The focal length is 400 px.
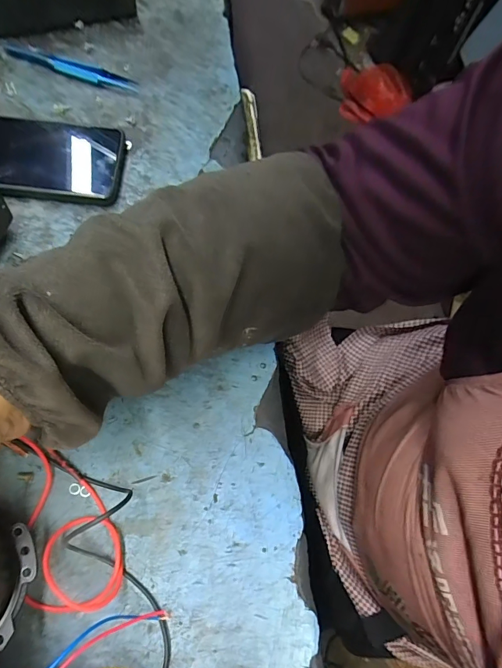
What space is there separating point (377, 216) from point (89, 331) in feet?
0.57

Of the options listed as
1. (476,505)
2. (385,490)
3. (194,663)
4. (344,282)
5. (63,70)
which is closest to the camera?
(194,663)

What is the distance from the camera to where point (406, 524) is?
0.33 m

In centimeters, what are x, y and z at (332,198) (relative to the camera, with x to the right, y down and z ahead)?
(4.2, -7.2, 27.0)

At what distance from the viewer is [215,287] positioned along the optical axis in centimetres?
22.9

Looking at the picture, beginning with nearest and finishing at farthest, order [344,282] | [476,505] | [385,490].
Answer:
[476,505], [344,282], [385,490]

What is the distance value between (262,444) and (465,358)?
137 mm

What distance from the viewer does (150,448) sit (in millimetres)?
268

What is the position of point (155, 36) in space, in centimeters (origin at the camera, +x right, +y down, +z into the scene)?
(-10.3, -27.9, 45.3)

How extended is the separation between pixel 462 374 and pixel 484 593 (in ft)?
0.43

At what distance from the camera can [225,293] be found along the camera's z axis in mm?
232

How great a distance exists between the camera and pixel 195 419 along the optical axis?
283 millimetres

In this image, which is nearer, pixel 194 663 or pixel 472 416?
pixel 194 663

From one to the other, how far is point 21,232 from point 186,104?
0.641 feet

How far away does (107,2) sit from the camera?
0.45 meters

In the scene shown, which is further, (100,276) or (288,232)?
(288,232)

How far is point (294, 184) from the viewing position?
26.7cm

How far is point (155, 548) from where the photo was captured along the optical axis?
0.24m

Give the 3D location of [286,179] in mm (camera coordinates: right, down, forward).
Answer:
(16, -84, 269)

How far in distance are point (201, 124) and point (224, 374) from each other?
240 millimetres

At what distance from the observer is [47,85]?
16.07 inches

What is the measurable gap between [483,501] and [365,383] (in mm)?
304

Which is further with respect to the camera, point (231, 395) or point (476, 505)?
point (231, 395)
